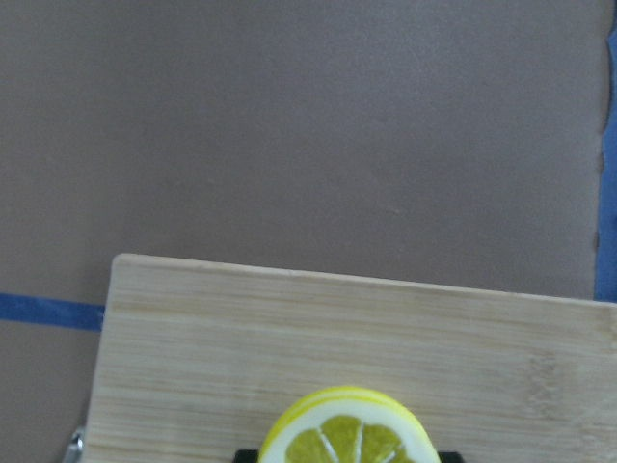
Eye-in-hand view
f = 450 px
what's the real distance the lemon seen at column 338, row 435 to point column 204, row 281
[millimeters] Roughly is fine. Answer: 68 mm
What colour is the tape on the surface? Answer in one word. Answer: Blue
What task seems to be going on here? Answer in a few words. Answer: Possibly picking up or placing a lemon piece
Do you think point column 293, row 110 or the lemon seen at column 338, row 435 is closer to the camera? Answer: The lemon seen at column 338, row 435
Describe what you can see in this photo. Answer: A light wooden board lies on a plain grey-brown surface marked with strips of blue tape. At the bottom edge of the photo, partly cut off, is what looks like a yellow lemon half or slice with its cut face showing. A small shiny metallic item peeks out beside the board at the lower left.
Give the depth of point column 64, row 241 relative to the camera. [millimeters] Roughly is fine. Answer: 180 mm
